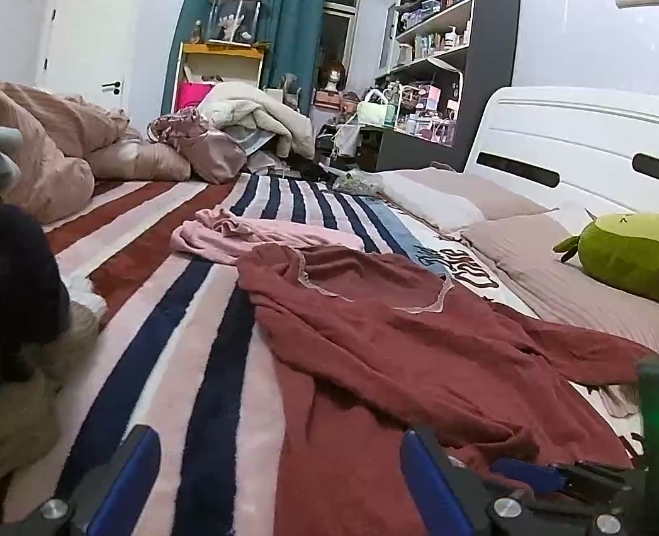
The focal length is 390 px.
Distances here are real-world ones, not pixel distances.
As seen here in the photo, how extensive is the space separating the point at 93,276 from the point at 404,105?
90.54 inches

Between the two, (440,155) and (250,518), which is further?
(440,155)

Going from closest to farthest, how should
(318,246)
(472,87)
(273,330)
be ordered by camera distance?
(273,330)
(318,246)
(472,87)

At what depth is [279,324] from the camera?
34.3 centimetres

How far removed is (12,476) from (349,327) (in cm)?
29.7

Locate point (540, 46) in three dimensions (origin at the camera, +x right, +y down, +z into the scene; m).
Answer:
(0.962, -1.024, 1.334)

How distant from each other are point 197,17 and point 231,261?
2.821 meters

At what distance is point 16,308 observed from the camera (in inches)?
5.12

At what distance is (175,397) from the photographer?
248 mm

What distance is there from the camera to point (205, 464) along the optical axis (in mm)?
200

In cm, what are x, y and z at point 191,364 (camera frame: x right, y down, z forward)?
(-11.1, 7.7, 29.0)

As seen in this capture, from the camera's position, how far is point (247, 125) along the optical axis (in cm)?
179.8

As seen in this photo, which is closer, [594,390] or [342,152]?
[594,390]

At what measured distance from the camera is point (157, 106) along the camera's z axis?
2671 mm

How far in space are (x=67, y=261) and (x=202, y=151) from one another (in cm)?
70.4

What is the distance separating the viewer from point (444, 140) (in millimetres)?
1761

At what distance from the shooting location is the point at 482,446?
249 mm

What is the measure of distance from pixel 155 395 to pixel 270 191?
97.0 cm

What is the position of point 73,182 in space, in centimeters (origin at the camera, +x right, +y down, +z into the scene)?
(-46.4, -17.8, 59.5)

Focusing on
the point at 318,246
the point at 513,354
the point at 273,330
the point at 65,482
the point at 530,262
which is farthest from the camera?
the point at 530,262

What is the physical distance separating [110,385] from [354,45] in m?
3.267

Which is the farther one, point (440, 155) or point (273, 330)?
point (440, 155)

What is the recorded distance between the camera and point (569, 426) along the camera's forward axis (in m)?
0.293
